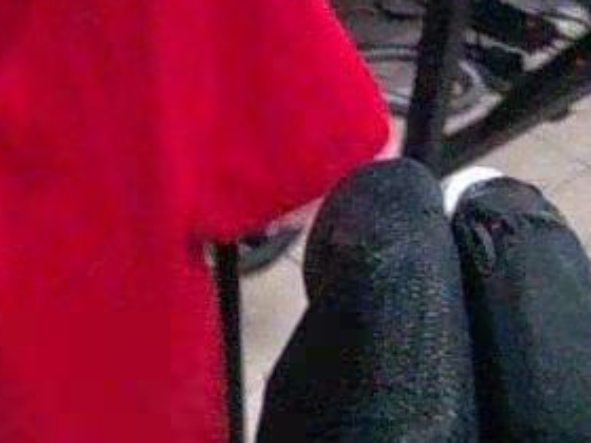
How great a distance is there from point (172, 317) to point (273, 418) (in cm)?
41.3

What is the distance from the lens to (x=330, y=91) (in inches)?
15.24

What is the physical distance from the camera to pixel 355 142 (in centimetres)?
40.3

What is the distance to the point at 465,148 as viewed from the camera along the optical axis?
69.7 cm

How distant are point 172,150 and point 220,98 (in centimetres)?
3.5

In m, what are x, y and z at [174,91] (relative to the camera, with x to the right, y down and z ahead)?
(-0.054, -0.058, 0.384)

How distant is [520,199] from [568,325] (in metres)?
0.020

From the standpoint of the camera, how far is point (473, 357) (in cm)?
6.9

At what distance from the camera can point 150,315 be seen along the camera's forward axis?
47.5cm

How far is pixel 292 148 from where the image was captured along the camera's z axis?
1.319ft

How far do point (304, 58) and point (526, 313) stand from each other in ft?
1.049

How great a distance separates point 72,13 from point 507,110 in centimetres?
42.1

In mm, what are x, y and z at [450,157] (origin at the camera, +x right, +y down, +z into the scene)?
(128, -52, 699)

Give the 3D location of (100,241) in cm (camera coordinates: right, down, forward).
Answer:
(-9.9, 1.0, 44.9)

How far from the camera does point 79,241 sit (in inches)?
17.77

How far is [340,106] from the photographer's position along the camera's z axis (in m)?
0.392

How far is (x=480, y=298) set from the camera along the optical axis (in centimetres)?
7.3

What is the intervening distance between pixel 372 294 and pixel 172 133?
33.5 centimetres
